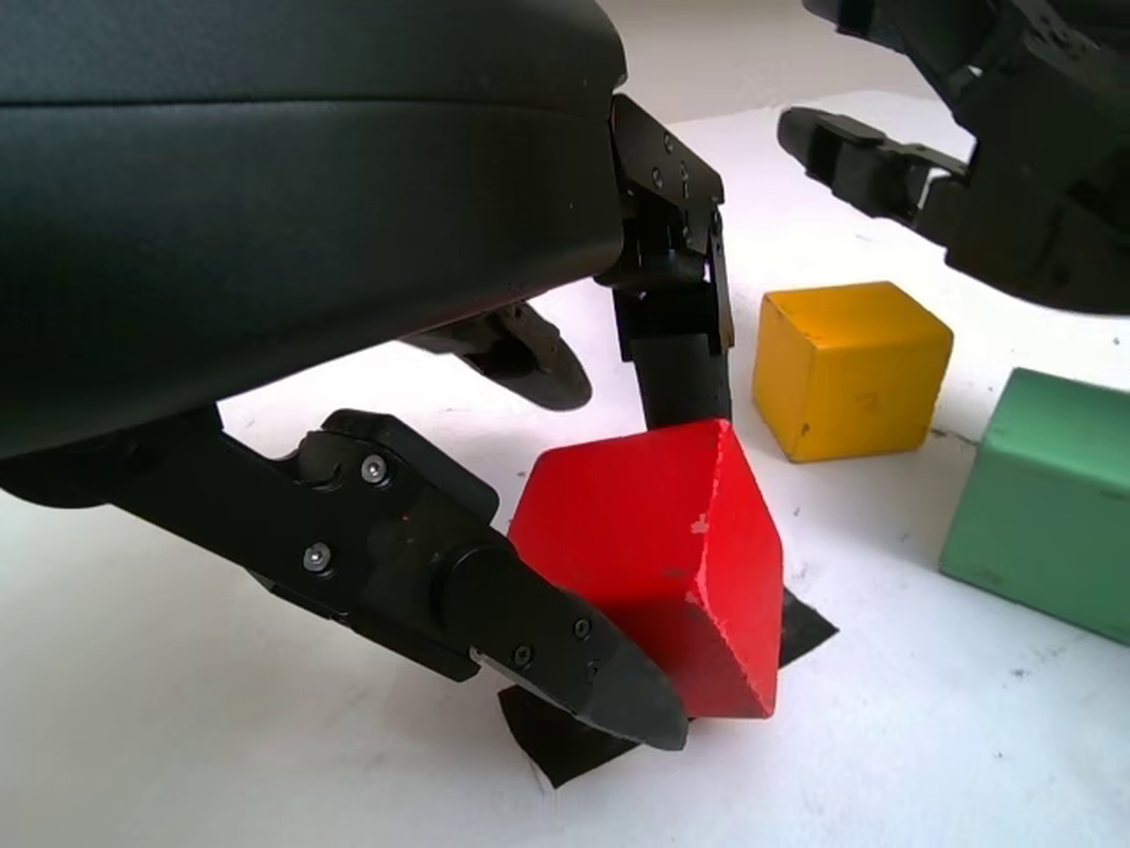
Operator: A tool is carried from the green block at 1042,525 straight over to the yellow block at 853,357. Does it head left or right in the picture?
Robot: Left
Operator: If something is placed just right of the red block at 684,592 in the picture, is it on the side of the red block at 684,592 that faces the green block at 1042,525?
Robot: Yes
Operator: If a grayscale depth render shows close things white and distant things black, which would be blacker, the yellow block at 853,357 or the red block at 684,592?
Robot: The yellow block
Operator: A rope from the camera is just long enough to reach the yellow block at 853,357. Would it reach the red block at 684,592 too?
Robot: Yes
Operator: Which way does the yellow block at 853,357 travel if it's shoved outward, away from the photo's middle, left or right?
Robot: Right
